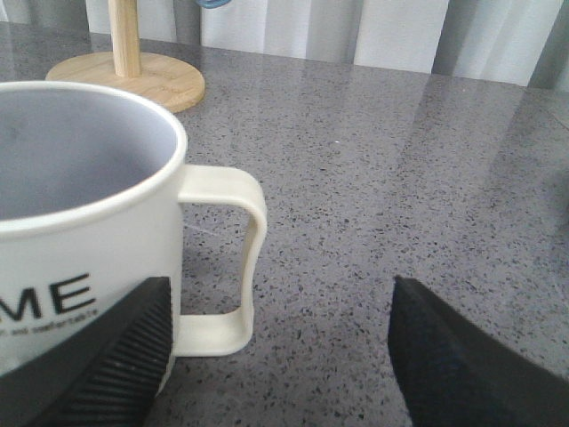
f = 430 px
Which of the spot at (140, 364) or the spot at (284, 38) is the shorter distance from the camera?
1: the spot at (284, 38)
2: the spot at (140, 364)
2: the spot at (140, 364)
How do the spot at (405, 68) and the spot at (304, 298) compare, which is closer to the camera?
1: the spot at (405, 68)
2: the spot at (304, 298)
2: the spot at (304, 298)
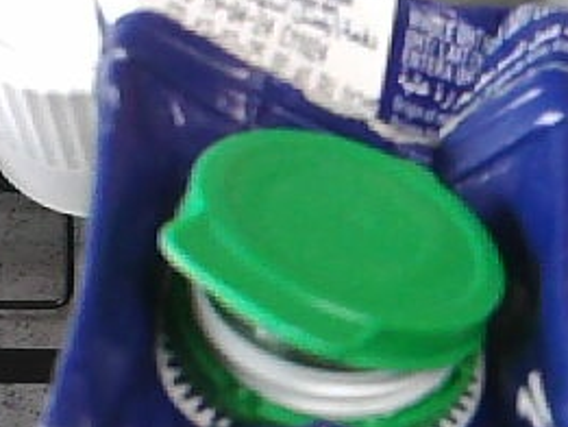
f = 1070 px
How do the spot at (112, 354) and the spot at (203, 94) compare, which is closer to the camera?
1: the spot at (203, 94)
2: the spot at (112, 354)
2: the spot at (112, 354)
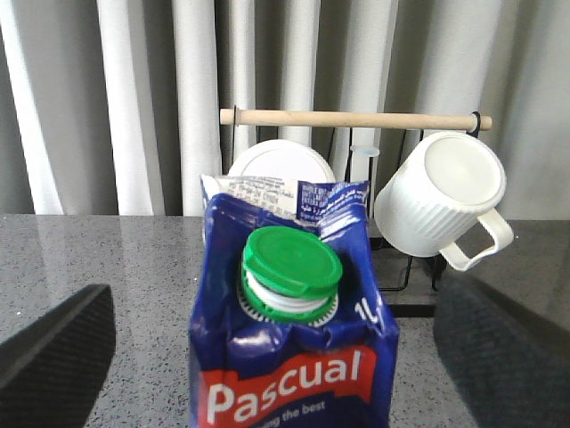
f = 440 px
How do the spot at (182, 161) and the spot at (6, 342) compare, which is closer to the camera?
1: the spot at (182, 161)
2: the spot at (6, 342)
2: the spot at (6, 342)
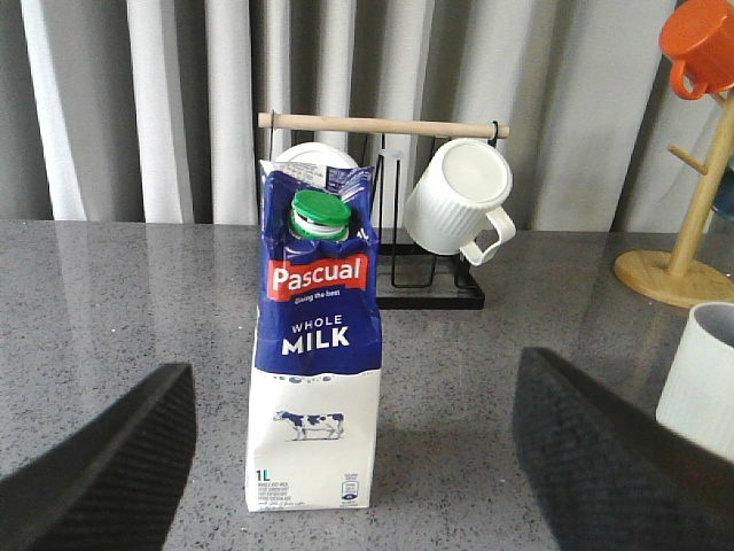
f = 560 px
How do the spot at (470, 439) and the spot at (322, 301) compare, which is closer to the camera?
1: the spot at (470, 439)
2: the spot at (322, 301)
2: the spot at (322, 301)
